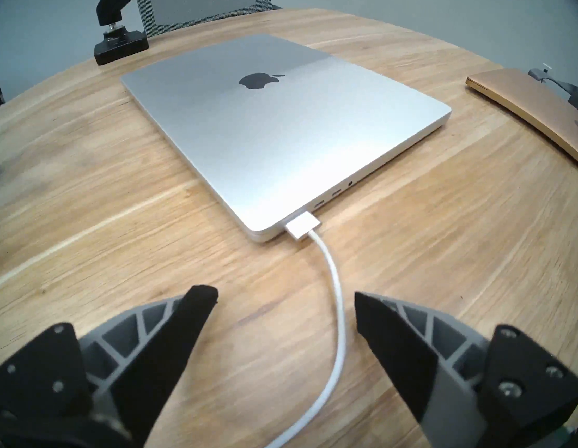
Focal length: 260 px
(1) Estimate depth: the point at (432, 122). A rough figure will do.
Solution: I'd say 0.20 m.
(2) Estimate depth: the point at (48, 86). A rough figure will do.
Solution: I'd say 0.36 m.
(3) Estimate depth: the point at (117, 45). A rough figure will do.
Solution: I'd say 0.38 m.
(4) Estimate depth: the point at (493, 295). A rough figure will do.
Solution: I'd say 0.13 m.
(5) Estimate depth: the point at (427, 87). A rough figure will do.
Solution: I'd say 0.28 m.
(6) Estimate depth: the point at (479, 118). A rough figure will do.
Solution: I'd say 0.24 m.
